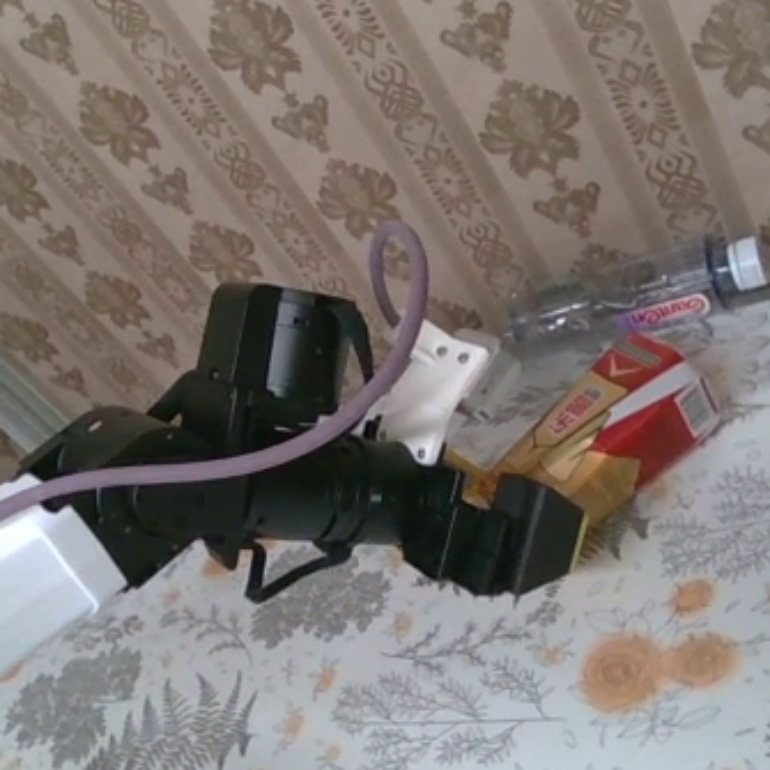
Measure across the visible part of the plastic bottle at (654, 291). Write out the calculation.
True size: about 18.1 cm
Edges: (506, 329), (762, 264)
Size in the image = sqrt((762 - 506)^2 + (329 - 264)^2) = 264 px
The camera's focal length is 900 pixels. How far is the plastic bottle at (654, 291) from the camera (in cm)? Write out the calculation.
Depth = focal length * true size / size in the image = 900 * 18.1 / 264 = 61.7 cm
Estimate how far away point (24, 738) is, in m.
0.735
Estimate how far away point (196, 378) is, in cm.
43.4
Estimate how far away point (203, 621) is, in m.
0.703
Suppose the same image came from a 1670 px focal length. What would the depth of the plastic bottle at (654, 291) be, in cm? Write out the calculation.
Depth = focal length * true size / size in the image = 1670 * 18.1 / 264 = 114.5 cm
